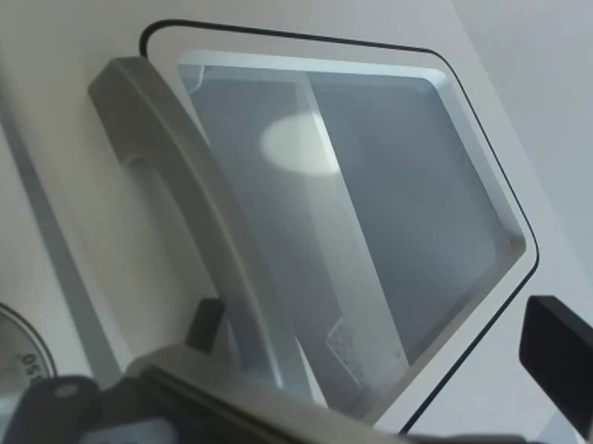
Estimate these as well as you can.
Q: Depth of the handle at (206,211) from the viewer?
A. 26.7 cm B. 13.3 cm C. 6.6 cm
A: B
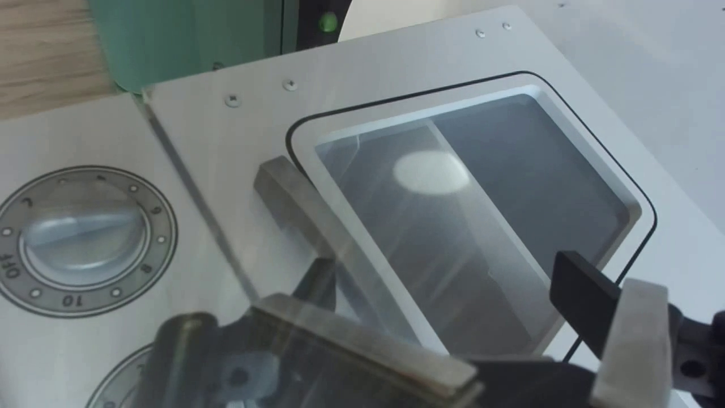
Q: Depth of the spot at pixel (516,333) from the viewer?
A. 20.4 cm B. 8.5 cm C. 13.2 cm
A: A
